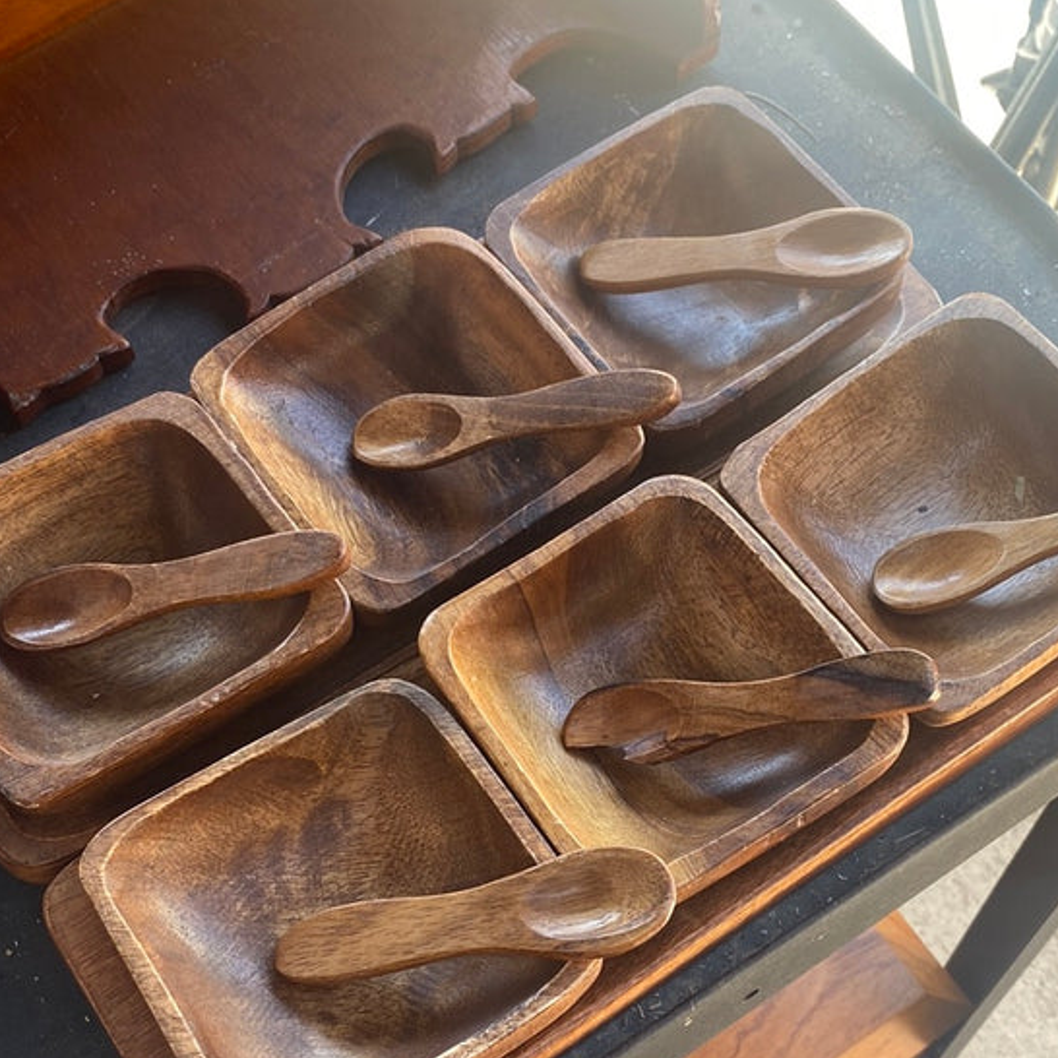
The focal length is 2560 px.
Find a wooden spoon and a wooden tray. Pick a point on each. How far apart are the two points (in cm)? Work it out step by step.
Wooden spoon: at (489, 917), depth ≈ 62.9 cm
Wooden tray: at (617, 973), depth ≈ 65.0 cm
Gap in the image plane ≈ 3.6 cm
Depth gap = 65.0 - 62.9 = 2.1 cm
Total distance = sqrt(gap in the image plane^2 + depth gap^2) = sqrt(3.6^2 + 2.1^2) = 4.2 cm
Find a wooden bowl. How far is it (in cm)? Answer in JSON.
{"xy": [295, 867], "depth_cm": 67.9}
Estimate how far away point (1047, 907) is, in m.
0.886
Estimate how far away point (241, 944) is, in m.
0.664
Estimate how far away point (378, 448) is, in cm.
72.7
